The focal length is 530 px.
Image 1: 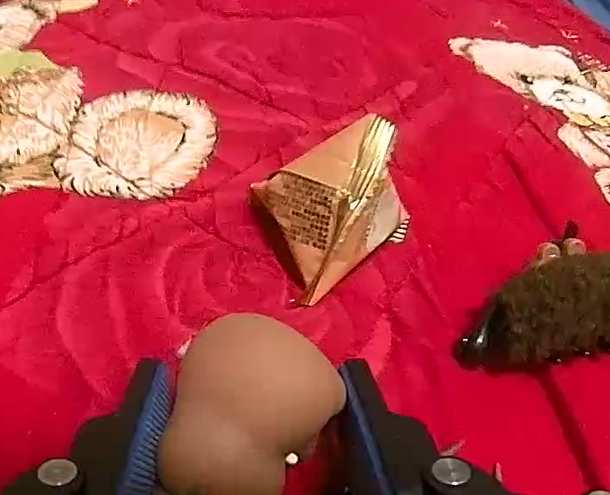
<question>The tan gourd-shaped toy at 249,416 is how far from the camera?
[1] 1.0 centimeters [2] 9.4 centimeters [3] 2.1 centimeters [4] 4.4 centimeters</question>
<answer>[2] 9.4 centimeters</answer>
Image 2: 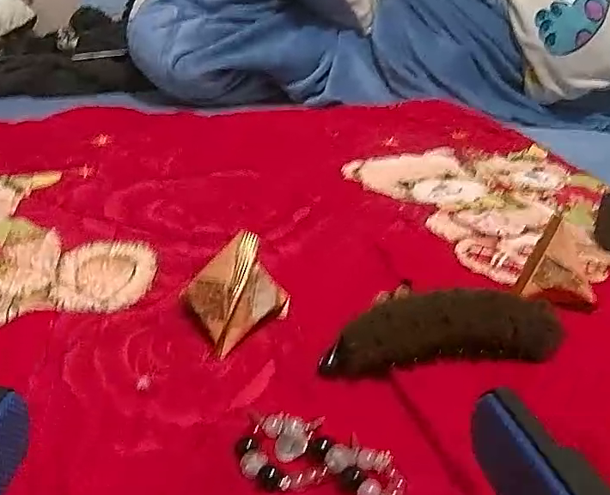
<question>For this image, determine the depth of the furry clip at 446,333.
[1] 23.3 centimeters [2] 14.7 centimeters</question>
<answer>[1] 23.3 centimeters</answer>
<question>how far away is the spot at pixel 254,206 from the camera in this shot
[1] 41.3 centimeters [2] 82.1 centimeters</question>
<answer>[1] 41.3 centimeters</answer>
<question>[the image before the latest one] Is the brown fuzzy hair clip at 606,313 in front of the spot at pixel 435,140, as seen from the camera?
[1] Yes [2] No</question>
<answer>[1] Yes</answer>
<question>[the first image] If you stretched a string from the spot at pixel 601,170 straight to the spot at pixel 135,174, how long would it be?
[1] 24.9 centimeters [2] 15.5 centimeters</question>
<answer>[1] 24.9 centimeters</answer>
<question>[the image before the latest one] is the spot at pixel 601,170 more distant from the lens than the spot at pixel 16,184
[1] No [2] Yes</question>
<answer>[2] Yes</answer>
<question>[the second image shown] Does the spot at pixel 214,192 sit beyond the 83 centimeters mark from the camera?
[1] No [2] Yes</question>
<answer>[1] No</answer>
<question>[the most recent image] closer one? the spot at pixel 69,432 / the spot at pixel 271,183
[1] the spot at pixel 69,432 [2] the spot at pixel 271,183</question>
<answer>[1] the spot at pixel 69,432</answer>
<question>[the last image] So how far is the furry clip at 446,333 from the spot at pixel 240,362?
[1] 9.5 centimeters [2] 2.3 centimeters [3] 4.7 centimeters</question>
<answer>[1] 9.5 centimeters</answer>
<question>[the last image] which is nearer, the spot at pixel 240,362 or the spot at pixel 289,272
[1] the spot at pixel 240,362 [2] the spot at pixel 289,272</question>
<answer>[1] the spot at pixel 240,362</answer>
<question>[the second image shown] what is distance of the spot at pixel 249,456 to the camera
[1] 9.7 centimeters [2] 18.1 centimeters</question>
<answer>[2] 18.1 centimeters</answer>
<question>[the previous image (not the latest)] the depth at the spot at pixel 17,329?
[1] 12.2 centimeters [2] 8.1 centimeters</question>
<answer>[1] 12.2 centimeters</answer>
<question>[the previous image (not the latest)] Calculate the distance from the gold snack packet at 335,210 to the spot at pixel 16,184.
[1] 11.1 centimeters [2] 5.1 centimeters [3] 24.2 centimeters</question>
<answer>[1] 11.1 centimeters</answer>
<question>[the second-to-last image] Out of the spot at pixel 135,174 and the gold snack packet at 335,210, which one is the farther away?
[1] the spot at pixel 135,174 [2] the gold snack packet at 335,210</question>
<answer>[1] the spot at pixel 135,174</answer>
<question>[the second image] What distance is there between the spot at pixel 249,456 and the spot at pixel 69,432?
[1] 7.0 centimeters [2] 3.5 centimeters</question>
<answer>[1] 7.0 centimeters</answer>
